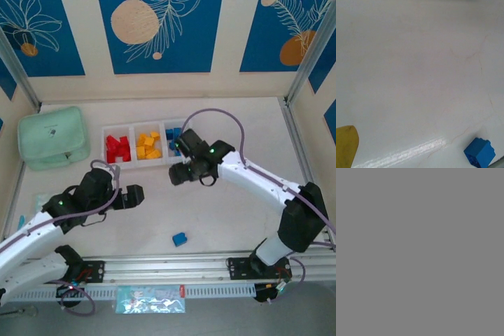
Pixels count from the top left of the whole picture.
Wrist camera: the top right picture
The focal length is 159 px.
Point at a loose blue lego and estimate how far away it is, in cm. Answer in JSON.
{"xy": [480, 153], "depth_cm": 26.4}
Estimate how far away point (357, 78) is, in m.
0.213
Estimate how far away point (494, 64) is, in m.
0.357
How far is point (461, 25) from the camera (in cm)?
32.1
